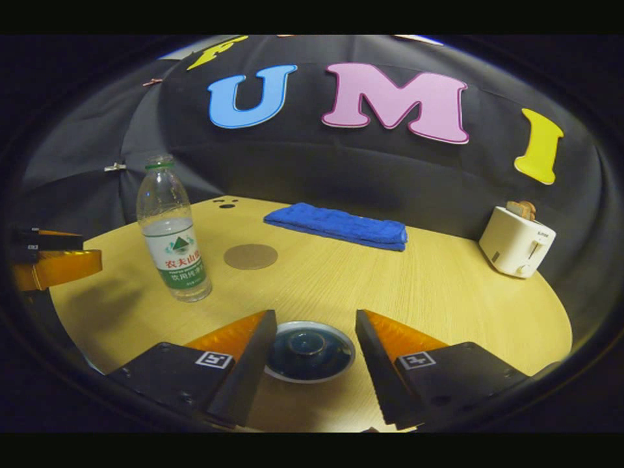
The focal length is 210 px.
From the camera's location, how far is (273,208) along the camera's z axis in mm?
652

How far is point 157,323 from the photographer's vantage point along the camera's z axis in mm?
197

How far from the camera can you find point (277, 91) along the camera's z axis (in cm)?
44.6

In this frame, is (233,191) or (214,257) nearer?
(214,257)

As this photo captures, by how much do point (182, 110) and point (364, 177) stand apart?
28.16 inches

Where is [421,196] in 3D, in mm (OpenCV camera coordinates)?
(312, -123, 527)

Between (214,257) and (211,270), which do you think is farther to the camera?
(214,257)

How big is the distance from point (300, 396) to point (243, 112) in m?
0.719

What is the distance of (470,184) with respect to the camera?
17.76 inches

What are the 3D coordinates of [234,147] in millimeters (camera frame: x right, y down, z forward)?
(-248, -314, 583)

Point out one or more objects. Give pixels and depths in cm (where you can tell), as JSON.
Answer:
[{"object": "white toaster", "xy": [515, 240]}, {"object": "folded blue towel", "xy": [337, 225], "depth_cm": 51.9}, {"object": "round brown coaster", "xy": [249, 256], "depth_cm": 38.2}, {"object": "dark blue teacup", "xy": [309, 351]}]

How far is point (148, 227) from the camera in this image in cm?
17.0

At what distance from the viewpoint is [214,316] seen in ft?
0.765

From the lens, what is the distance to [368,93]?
16.02 inches

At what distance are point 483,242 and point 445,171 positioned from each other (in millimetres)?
287

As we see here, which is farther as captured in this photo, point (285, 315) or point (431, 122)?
point (431, 122)

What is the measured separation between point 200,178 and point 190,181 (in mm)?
44

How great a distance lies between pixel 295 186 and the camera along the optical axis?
626mm
